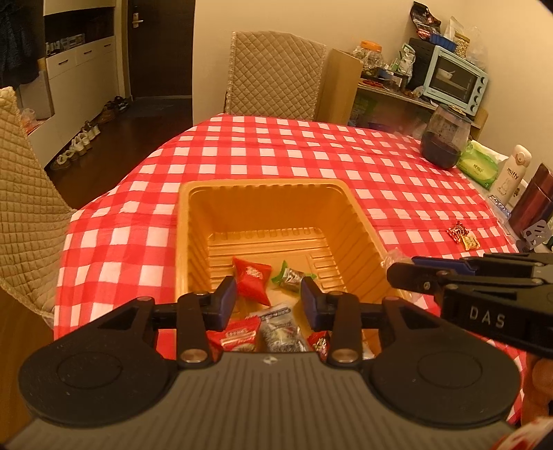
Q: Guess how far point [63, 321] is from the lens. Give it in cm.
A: Around 23.5 cm
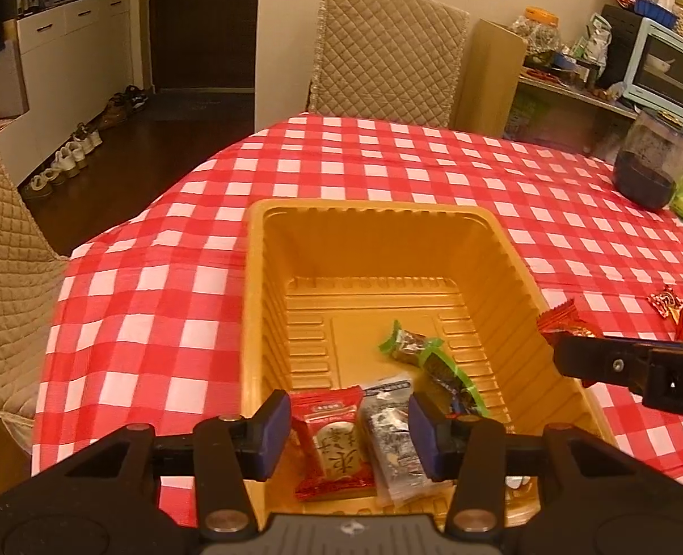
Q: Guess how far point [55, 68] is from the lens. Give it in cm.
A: Around 170.4 cm
